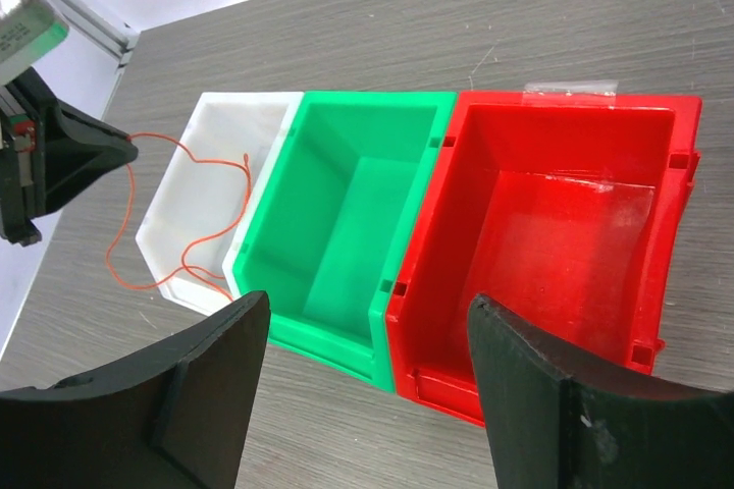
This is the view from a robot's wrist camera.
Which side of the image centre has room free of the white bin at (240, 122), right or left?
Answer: right
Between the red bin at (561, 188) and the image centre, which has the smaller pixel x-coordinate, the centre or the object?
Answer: the centre
